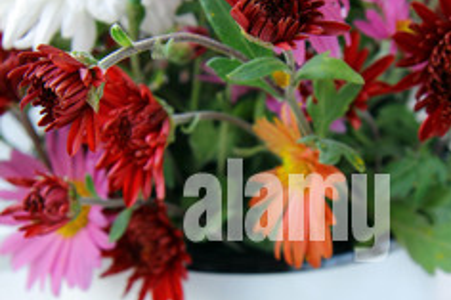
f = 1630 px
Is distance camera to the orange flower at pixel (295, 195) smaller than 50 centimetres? yes
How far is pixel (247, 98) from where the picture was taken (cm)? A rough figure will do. 44 centimetres
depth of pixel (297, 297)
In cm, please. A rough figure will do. 45 centimetres
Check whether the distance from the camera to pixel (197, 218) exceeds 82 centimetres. no
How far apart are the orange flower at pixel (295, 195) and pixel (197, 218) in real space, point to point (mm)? 50 millimetres
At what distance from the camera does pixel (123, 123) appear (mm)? 370 millimetres
